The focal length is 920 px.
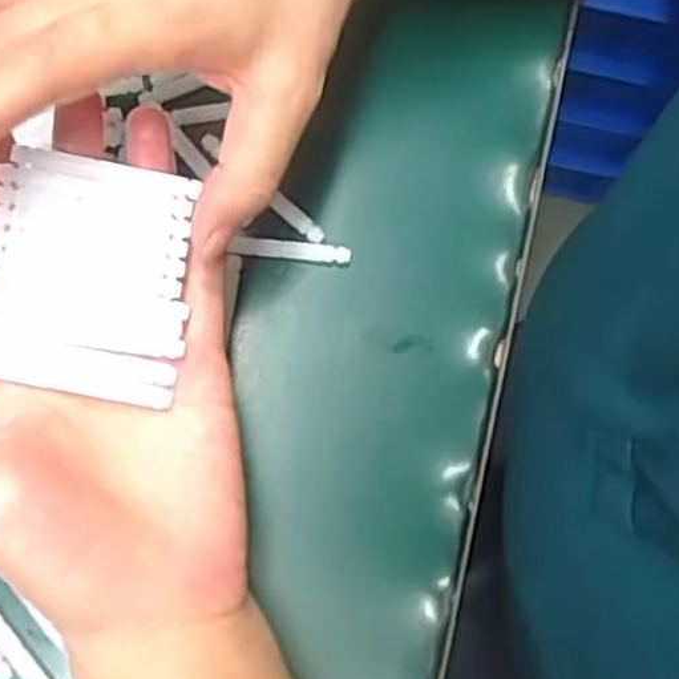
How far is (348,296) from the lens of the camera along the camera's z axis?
0.34 meters

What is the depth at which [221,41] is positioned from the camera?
241mm

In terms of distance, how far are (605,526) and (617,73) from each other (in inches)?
26.26

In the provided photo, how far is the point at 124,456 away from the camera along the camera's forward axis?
262 millimetres

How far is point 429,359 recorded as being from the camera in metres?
0.34

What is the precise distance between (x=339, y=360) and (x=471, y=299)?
0.176ft

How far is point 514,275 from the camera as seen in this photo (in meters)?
0.34

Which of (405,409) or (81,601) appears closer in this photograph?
(81,601)

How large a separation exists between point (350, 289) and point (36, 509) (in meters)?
0.14

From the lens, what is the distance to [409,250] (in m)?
0.34

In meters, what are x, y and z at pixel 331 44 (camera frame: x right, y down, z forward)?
(-0.003, -0.088, 0.265)

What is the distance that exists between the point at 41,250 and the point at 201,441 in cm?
7.3

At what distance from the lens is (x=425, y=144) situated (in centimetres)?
35.8

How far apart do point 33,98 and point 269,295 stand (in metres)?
0.13

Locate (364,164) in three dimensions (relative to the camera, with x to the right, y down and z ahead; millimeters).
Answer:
(9, -69, 349)

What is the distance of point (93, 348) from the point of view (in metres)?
0.26

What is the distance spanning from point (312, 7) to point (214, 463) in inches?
5.37

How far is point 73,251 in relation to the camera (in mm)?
266

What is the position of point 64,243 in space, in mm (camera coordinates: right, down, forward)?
(-82, -29, 265)
